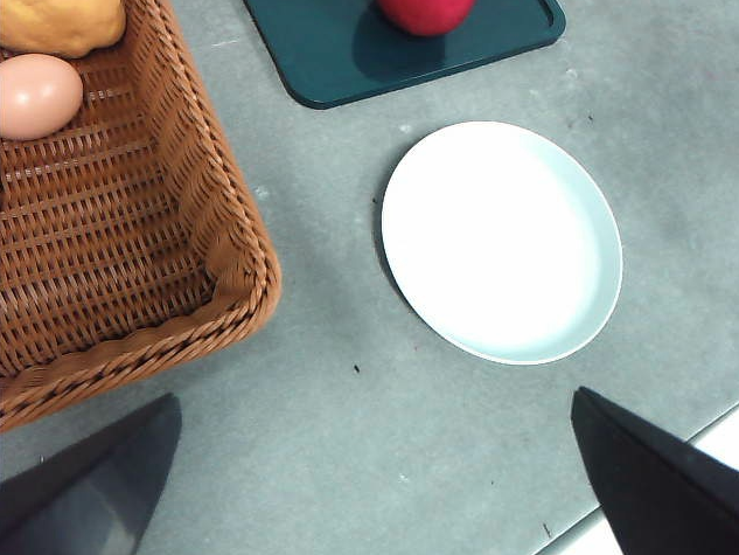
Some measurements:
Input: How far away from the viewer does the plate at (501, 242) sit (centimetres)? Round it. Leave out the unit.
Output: 39
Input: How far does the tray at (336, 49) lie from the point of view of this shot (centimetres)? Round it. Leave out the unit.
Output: 42
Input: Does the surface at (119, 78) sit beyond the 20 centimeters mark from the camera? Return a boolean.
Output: true
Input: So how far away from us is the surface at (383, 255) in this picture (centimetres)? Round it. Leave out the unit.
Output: 37
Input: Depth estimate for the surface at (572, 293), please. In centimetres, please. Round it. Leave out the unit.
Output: 39
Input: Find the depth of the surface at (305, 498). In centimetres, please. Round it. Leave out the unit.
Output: 31
